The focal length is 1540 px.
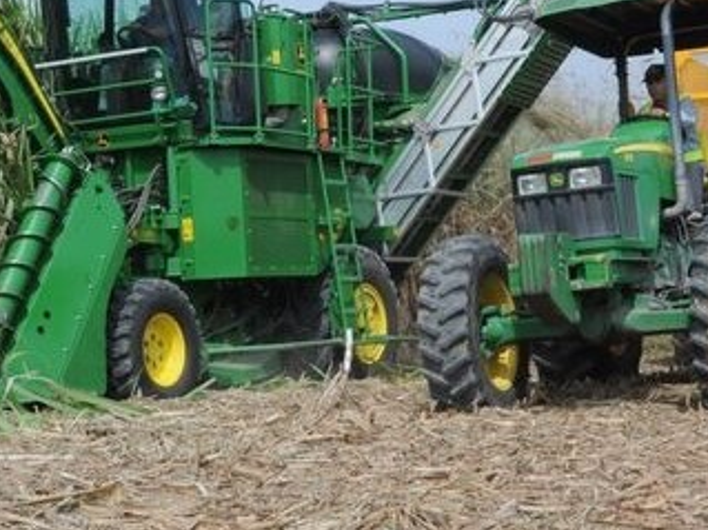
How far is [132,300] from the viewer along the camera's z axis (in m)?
7.87

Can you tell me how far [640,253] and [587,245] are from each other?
289 millimetres

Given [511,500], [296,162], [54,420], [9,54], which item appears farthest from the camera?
[296,162]

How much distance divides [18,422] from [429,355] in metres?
1.80

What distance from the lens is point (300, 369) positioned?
32.0ft

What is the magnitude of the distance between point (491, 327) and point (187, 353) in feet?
6.34

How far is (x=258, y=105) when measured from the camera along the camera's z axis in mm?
9093

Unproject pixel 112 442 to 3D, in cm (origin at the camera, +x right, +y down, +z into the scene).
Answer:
(-93, 68, 586)

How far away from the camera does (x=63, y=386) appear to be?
7249 mm

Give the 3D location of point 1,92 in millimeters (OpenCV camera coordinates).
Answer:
(-1889, -926, 8235)

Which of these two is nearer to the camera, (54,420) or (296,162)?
(54,420)

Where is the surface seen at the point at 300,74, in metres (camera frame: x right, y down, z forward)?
(-0.33, -1.18, 9.56)

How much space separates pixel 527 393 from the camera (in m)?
7.69

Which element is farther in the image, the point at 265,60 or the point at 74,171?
the point at 265,60

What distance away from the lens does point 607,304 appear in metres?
7.13

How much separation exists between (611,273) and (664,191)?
0.71 m

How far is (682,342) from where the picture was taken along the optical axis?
7.71 meters

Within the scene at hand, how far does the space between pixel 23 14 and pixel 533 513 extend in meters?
5.87

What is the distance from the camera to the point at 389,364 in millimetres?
10403

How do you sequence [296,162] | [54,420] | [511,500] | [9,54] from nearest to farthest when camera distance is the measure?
[511,500], [54,420], [9,54], [296,162]

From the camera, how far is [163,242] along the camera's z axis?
8643 mm

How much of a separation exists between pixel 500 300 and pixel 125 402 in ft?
6.25

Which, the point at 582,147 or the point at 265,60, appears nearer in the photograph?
the point at 582,147
